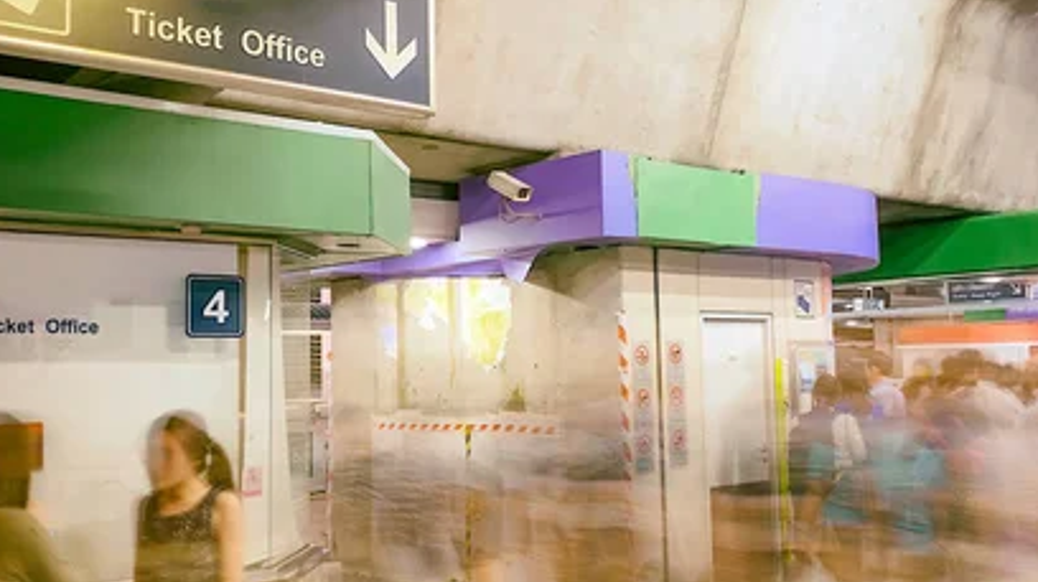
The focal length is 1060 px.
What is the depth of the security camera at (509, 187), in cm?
759.6
